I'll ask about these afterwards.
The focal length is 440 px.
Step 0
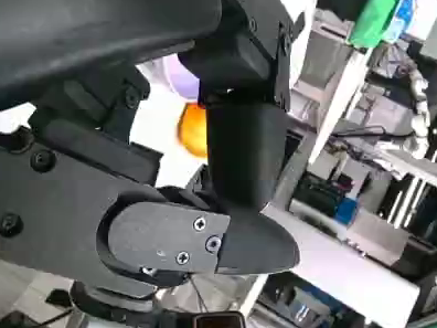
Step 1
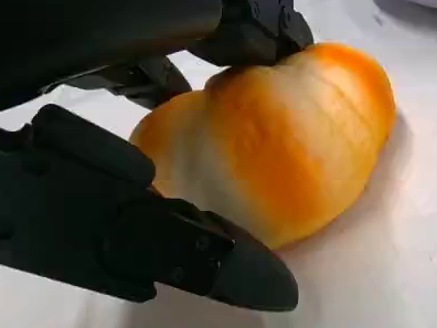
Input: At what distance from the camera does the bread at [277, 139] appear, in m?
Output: About 0.13 metres.
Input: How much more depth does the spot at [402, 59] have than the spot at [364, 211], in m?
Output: Depth difference is 0.05 metres.
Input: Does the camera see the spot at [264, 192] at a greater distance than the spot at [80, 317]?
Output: No
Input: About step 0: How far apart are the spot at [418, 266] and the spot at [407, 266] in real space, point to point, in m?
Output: roughly 0.12 metres
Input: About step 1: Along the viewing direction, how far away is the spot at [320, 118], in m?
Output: Roughly 0.13 metres from the viewpoint.
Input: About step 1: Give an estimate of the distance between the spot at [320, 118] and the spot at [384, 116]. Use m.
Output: Around 0.03 metres, point to point.
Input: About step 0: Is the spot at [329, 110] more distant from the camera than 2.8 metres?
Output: No
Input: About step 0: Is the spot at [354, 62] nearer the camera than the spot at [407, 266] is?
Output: Yes
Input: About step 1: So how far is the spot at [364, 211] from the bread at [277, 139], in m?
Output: ~0.05 metres
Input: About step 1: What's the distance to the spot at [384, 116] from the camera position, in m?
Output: The spot at [384, 116] sits about 0.14 metres away.
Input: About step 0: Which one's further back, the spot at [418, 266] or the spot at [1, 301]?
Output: I'd go with the spot at [418, 266].
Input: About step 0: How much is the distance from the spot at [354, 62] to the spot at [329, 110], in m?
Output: I'd say 0.18 metres.
